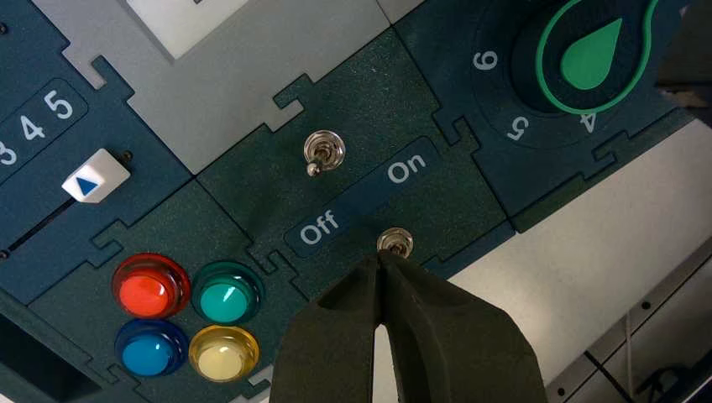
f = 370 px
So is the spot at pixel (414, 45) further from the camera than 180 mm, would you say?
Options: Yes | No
No
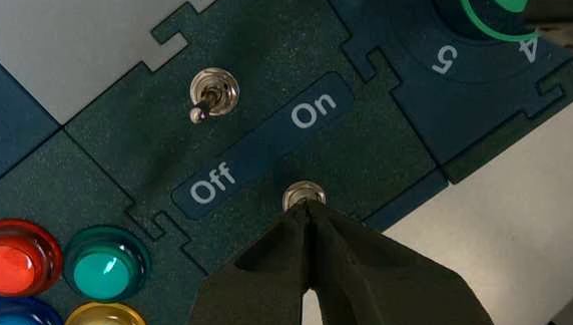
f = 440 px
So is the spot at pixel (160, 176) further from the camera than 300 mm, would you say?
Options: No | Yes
No
